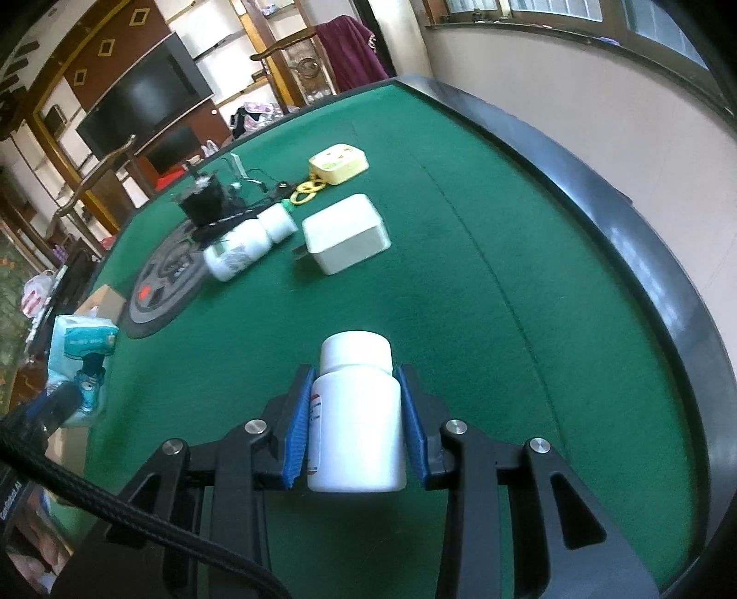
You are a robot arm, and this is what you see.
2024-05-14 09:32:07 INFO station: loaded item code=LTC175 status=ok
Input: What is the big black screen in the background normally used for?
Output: It is normally used for watching programmes and videos.
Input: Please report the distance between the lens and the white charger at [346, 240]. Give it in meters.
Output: The white charger at [346, 240] lies at roughly 0.178 m from the camera.
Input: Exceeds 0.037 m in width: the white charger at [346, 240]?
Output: yes
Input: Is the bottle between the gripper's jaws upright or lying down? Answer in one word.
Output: Upright
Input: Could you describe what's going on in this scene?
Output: A black gripper with blue pads is holding a white bottle over a table with a green surface and a dark, shiny rim. Further along the table are another white bottle, a white block, a pale yellow block and some dark cables. Wooden chairs, shelves and a large dark screen fill the background.
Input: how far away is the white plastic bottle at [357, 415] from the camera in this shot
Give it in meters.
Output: The white plastic bottle at [357, 415] appears at a camera distance of 0.089 m.
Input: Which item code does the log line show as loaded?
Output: LTC175
